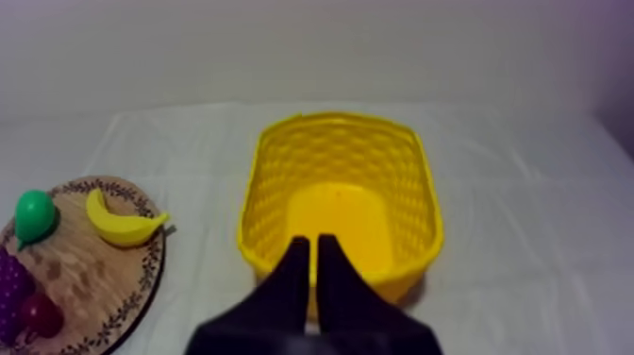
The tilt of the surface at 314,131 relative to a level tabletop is 90°.
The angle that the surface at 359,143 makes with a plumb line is 8°.
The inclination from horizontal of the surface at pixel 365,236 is 1°.
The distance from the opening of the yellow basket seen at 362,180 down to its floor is 104 millimeters.
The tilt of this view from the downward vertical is 45°.
